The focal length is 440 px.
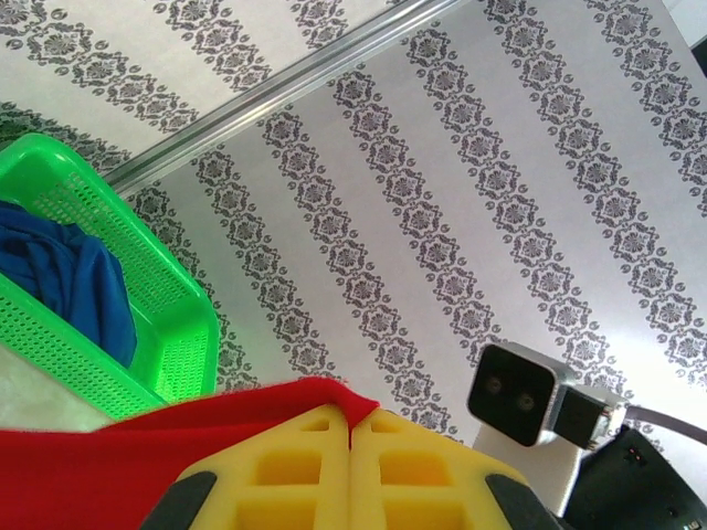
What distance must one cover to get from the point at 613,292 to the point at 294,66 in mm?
608

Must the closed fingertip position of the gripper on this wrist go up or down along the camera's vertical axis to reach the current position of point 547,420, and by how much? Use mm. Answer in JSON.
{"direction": "down", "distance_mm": 37}

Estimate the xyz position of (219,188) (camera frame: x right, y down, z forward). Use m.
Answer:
(-0.217, -0.138, 0.743)

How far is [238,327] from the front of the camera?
0.747 m

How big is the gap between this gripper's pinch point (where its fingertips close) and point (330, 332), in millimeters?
635

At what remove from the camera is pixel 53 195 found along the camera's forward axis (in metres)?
0.573

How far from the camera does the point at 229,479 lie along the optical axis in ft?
0.204

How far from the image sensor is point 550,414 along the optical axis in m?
0.202

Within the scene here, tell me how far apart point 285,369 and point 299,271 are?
0.553ft

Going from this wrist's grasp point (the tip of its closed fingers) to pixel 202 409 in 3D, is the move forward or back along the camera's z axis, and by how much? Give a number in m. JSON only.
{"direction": "forward", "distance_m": 0.020}

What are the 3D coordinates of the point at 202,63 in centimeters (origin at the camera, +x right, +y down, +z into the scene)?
(-19.5, -27.9, 58.6)

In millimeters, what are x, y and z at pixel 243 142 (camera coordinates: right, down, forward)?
(-174, -213, 734)

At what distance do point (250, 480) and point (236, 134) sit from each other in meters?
0.740

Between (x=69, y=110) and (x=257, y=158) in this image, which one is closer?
(x=69, y=110)

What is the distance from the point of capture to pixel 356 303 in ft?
2.353

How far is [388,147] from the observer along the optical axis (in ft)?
2.301

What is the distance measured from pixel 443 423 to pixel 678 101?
0.605 metres

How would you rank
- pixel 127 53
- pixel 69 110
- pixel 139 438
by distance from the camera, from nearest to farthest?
pixel 139 438 → pixel 127 53 → pixel 69 110

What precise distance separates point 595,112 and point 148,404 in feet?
2.437

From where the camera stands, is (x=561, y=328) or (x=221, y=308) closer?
(x=561, y=328)

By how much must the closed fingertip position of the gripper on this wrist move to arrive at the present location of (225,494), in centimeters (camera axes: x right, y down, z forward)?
(-1.7, -0.3, -3.5)

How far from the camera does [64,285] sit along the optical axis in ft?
1.579

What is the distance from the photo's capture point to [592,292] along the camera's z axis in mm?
663

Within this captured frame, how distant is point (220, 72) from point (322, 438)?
655mm

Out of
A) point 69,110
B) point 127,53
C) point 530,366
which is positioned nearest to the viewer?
point 530,366

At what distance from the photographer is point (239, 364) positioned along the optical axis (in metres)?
0.748

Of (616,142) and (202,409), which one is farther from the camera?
(616,142)
